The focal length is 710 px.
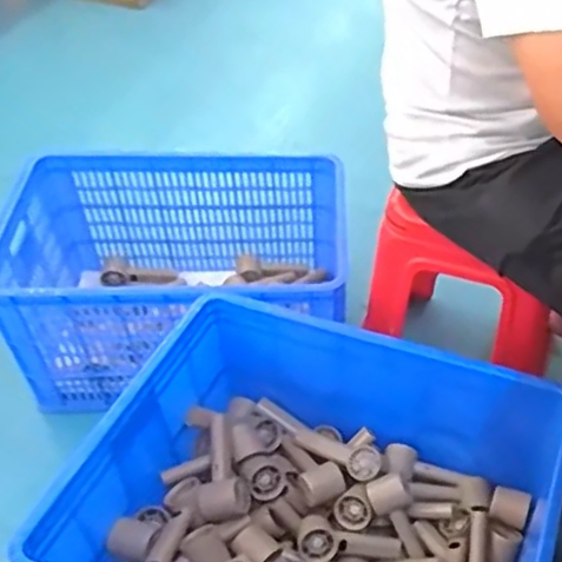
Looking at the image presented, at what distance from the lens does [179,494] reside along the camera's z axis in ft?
3.338

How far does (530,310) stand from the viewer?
1.073 meters

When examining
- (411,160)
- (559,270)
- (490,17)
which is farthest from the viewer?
(411,160)

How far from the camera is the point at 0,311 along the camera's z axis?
1.188m

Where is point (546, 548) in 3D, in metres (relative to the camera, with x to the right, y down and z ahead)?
(0.306, 0.310, 0.762)

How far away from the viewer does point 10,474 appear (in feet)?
6.413

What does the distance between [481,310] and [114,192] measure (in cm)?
78.3

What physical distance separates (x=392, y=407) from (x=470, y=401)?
143 mm

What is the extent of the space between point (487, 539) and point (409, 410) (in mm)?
250

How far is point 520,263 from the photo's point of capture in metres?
0.903

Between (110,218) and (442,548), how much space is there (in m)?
0.909

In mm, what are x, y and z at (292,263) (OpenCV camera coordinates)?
(32, -33, 1532)

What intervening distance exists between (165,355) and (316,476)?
282mm

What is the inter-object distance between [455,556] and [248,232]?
786 mm

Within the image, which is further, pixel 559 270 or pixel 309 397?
pixel 309 397

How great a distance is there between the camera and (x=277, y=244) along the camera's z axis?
59.61 inches

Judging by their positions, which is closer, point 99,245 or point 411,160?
point 411,160

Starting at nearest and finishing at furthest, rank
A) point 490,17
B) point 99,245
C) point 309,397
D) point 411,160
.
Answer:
point 490,17, point 411,160, point 309,397, point 99,245

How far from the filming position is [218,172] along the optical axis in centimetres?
142.2

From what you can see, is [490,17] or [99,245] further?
[99,245]

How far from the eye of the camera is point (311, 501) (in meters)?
1.036

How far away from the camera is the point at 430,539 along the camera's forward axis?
101.0 centimetres

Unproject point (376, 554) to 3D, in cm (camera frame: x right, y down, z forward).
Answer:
(14.2, 40.9, 102.0)
